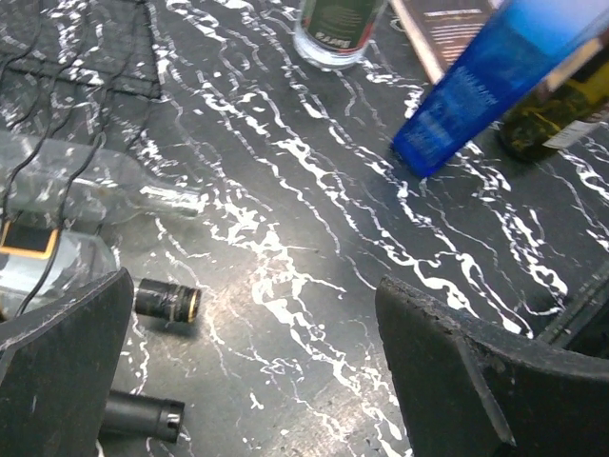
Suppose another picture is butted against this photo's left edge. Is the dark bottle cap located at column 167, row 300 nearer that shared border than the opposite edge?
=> yes
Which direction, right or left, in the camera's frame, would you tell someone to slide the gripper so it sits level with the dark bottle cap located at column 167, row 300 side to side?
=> left
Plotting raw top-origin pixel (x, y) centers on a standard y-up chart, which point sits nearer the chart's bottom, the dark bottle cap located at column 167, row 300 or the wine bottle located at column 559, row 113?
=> the wine bottle
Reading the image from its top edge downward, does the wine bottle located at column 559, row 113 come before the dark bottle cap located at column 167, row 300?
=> yes
